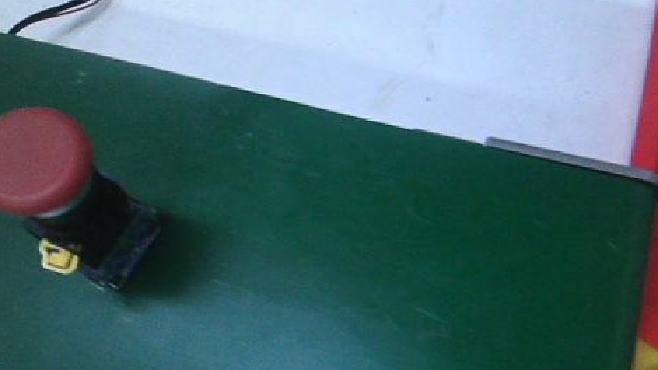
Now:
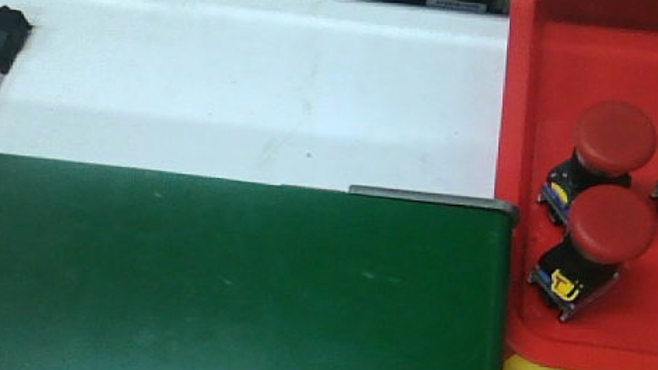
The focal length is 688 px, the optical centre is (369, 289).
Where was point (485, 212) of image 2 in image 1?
[630, 182]
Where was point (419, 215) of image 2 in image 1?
[562, 178]
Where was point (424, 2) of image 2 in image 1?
out of view
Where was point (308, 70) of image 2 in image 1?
[435, 9]
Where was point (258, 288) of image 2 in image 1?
[386, 236]
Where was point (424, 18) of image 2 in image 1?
out of view
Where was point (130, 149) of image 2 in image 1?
[244, 73]
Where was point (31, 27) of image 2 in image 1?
out of view
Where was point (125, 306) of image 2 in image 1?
[249, 239]
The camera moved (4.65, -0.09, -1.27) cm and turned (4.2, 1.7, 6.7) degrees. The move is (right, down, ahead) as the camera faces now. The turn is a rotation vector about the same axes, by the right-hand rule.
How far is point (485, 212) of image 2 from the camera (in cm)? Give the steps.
Same point in image 1: (630, 182)
Lens distortion: small
With the camera's turn undone = (630, 182) rotated by (-4.2, -1.7, -6.7) degrees = (593, 206)
Disparity in x = 593 − 485 = 108 px
Pixels from centre = 593 − 369 = 224 px
Depth = (focal length × move right − pixels from centre × move ahead) / disparity = (688 × 4.65 − 224 × (-1.27)) / 108 = (3199.2 − (-284.48)) / 108 = 3483.68 / 108 = 32.3 cm
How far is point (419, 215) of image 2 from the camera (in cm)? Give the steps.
Same point in image 1: (562, 178)
Lens distortion: small
With the camera's turn undone = (562, 178) rotated by (-4.2, -1.7, -6.7) degrees = (527, 210)
Disparity in x = 527 − 419 = 108 px
Pixels from centre = 527 − 369 = 158 px
Depth = (focal length × move right − pixels from centre × move ahead) / disparity = (688 × 4.65 − 158 × (-1.27)) / 108 = (3199.2 − (-200.66)) / 108 = 3399.86 / 108 = 31.5 cm
